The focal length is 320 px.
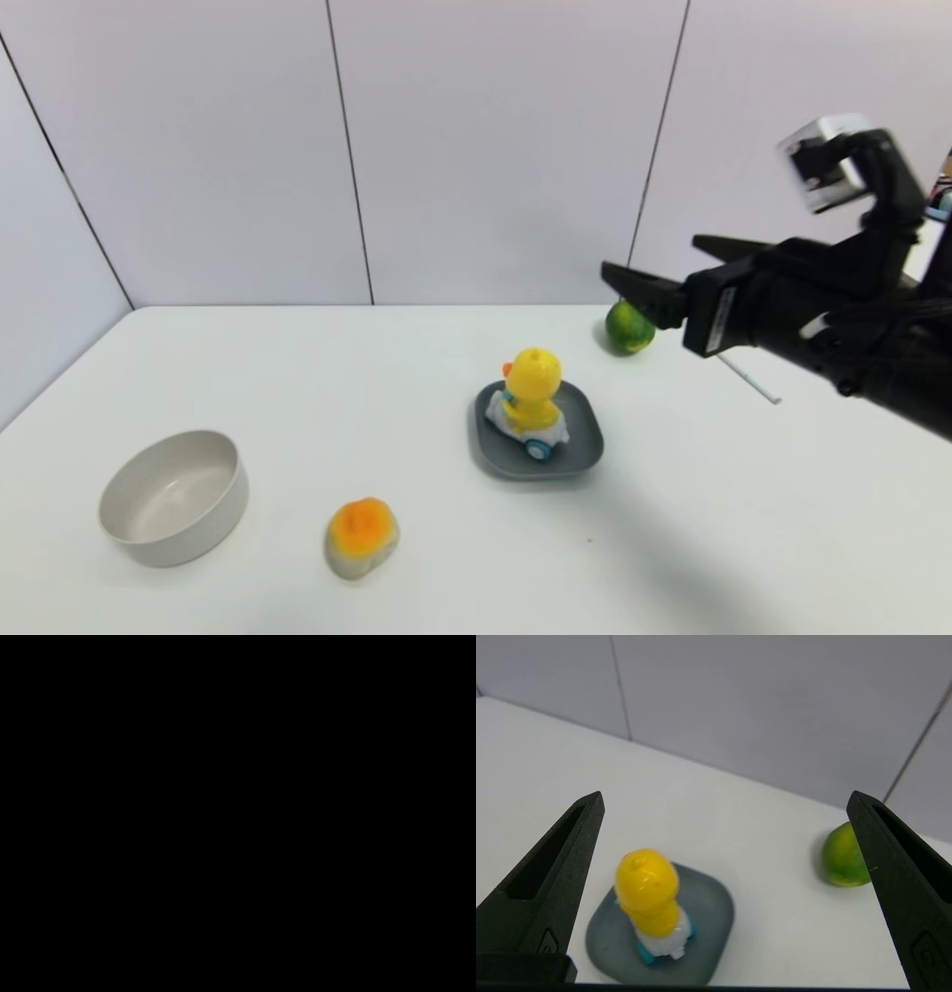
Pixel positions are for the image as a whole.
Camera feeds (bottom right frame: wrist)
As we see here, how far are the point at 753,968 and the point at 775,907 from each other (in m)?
0.072

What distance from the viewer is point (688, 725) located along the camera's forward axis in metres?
0.479

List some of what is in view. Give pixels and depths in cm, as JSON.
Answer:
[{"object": "dish", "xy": [711, 903], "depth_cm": 35.5}]

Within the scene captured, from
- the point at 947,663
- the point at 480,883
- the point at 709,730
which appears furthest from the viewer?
the point at 709,730

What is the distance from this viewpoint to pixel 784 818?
45.4 cm

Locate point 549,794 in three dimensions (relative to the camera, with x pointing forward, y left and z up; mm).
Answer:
(473, 249, 29)

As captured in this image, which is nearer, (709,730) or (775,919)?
(775,919)

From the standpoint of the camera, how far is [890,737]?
1.193ft

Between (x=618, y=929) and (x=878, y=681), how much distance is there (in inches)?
14.40

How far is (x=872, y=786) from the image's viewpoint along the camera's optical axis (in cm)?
41.8

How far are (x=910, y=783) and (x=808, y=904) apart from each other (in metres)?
0.190

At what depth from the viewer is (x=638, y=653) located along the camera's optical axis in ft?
1.412

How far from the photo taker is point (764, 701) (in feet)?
1.313

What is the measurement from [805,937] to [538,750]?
1.676 feet

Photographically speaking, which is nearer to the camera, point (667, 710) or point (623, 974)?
point (623, 974)

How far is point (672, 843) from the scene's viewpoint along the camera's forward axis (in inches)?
16.41

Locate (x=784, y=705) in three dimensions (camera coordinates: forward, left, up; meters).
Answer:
(0.391, -0.085, 0.130)

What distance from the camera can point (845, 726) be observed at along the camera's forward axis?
37.6 cm
